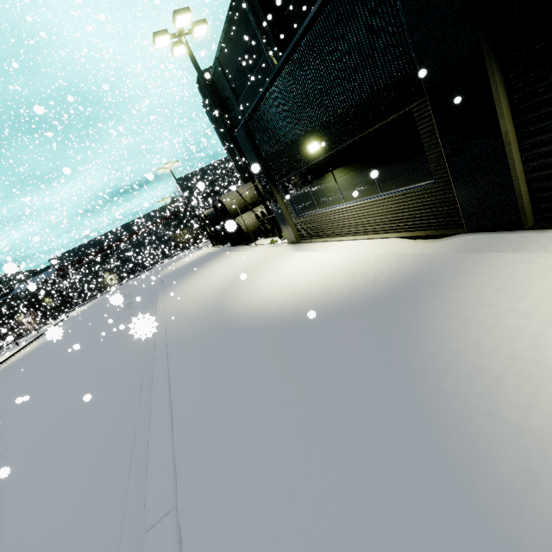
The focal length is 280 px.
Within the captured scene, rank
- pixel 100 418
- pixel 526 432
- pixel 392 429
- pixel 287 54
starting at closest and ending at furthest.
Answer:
pixel 526 432 → pixel 392 429 → pixel 100 418 → pixel 287 54

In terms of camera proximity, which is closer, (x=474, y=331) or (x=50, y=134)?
(x=474, y=331)

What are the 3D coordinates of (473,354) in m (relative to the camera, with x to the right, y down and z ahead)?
(1.88, 0.74, 2.63)

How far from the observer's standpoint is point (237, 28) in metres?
20.6

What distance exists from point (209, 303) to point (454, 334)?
7370mm

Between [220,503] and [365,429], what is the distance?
1.46 m

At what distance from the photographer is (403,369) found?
287 centimetres

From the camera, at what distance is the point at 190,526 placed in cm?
241

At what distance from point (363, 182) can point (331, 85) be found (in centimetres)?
236

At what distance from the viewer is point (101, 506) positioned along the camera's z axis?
3480mm

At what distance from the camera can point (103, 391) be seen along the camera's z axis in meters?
7.12

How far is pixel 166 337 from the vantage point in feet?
25.6

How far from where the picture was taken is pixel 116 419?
5410mm

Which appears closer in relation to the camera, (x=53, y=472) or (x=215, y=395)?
(x=215, y=395)

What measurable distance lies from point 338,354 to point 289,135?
749 cm

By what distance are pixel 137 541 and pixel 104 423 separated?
136 inches

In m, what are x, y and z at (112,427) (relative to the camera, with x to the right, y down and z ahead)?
(-3.08, 2.86, 5.21)

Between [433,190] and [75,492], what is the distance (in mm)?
7990

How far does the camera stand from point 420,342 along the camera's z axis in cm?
307

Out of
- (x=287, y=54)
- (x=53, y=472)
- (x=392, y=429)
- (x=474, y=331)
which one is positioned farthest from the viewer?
(x=287, y=54)

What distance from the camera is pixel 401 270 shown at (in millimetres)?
4848

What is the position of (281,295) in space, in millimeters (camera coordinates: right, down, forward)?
(133, 461, 6559)
